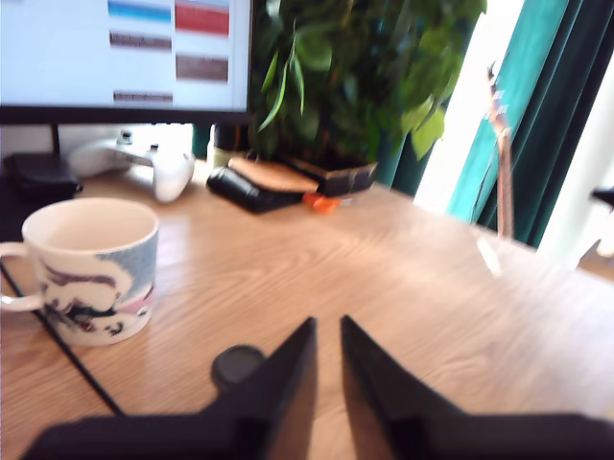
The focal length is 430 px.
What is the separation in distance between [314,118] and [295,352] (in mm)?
517

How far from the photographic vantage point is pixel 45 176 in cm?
49.2

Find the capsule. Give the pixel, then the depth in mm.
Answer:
(234,365), 275 mm

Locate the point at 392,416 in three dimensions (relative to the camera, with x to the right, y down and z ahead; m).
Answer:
(0.014, 0.033, 0.077)

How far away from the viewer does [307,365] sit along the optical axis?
4.46 inches

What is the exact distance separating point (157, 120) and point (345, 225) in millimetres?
255

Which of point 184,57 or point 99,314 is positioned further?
point 184,57

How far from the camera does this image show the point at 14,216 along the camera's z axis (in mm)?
447

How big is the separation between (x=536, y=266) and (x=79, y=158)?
590mm

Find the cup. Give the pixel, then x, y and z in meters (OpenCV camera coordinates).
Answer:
(92, 272), at (-0.138, 0.028, 0.277)

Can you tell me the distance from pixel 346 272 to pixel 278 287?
0.265 feet

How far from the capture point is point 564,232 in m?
1.652

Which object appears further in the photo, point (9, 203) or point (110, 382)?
point (9, 203)

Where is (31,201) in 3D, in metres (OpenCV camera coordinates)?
(-0.306, -0.029, 0.479)

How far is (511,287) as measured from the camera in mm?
481

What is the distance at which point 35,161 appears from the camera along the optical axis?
523mm

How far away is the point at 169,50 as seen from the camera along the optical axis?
1.416ft

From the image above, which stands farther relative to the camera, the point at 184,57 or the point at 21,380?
the point at 184,57

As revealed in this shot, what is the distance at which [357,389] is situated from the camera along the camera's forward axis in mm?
100
